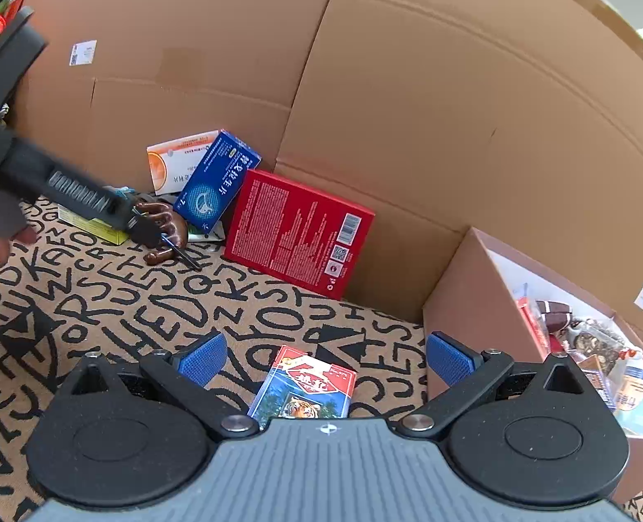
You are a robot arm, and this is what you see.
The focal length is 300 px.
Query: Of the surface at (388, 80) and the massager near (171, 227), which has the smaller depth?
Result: The surface at (388, 80).
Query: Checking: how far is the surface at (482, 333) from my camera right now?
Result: 19.3 cm.
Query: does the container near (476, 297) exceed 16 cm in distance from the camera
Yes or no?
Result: Yes.
